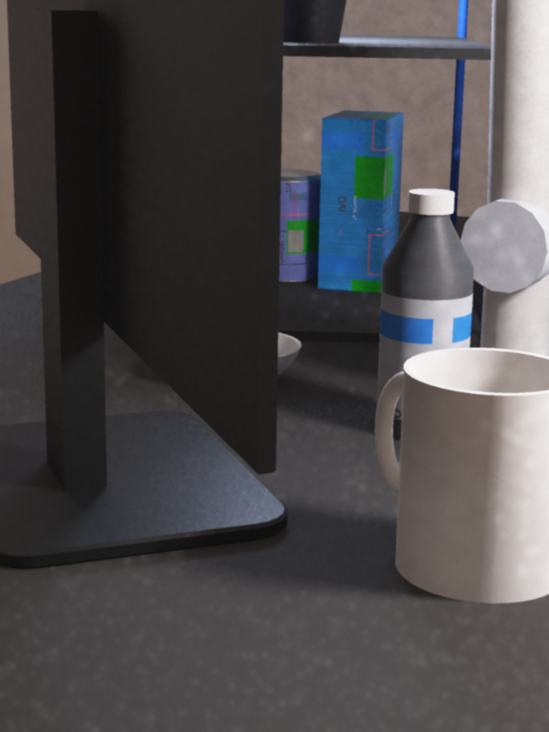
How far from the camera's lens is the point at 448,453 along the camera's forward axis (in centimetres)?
63.9

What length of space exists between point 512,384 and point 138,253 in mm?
212

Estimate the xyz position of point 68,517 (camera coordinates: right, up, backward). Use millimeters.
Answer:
(-114, -84, -725)

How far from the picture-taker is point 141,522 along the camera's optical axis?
718 millimetres

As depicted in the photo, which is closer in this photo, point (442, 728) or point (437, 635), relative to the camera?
point (442, 728)

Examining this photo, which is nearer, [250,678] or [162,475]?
[250,678]

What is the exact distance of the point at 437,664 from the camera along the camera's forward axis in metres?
0.590

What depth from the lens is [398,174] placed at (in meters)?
1.357

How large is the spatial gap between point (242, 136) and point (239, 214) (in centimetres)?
3.0

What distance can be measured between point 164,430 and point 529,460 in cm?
31.1

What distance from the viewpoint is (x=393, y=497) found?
789mm

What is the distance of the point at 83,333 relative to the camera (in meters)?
0.743

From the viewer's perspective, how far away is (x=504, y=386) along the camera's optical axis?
2.323 feet

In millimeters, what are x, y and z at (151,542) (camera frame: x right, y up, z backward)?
(-65, -94, -699)

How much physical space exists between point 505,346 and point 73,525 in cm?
37.3

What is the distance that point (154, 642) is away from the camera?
0.606m

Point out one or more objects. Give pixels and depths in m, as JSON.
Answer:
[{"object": "mug", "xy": [470, 472], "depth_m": 0.636}]

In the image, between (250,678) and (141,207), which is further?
(141,207)
